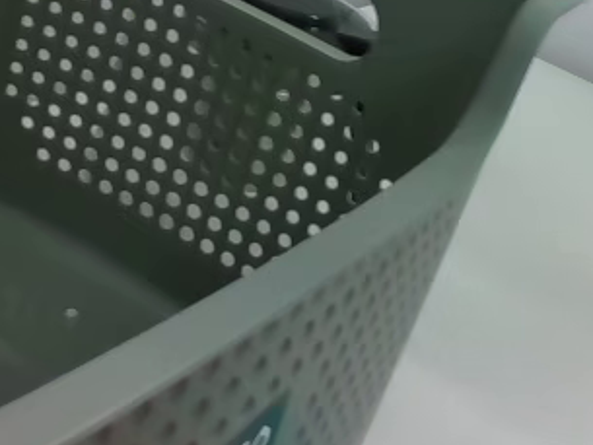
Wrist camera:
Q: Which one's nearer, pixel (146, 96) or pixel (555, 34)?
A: Pixel (146, 96) is nearer the lens.
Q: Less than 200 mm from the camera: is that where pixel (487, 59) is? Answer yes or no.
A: no
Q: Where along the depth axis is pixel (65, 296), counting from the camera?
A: It's about 465 mm away.
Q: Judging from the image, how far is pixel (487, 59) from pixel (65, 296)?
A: I get 194 mm.
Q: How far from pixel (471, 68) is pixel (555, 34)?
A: Close to 576 mm.
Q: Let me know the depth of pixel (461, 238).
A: 617 mm from the camera.
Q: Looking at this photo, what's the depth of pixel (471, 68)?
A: Close to 377 mm.
